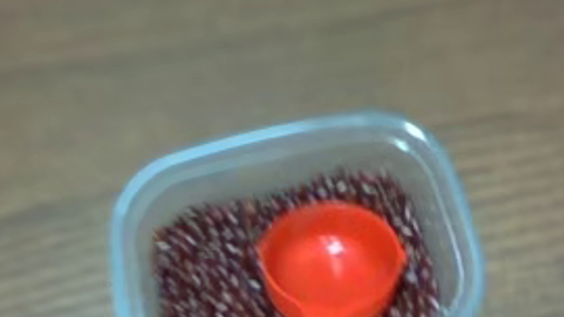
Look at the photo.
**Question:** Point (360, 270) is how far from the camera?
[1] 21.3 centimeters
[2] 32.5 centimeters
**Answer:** 2

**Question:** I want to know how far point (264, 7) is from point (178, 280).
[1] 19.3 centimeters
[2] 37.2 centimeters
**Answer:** 1

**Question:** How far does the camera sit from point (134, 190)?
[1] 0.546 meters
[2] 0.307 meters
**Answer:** 2

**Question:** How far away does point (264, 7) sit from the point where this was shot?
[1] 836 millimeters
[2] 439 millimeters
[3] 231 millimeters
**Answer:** 2

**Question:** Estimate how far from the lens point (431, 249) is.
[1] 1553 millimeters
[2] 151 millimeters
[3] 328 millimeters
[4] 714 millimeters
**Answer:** 3

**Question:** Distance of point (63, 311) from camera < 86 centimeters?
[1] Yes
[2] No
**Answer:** 1

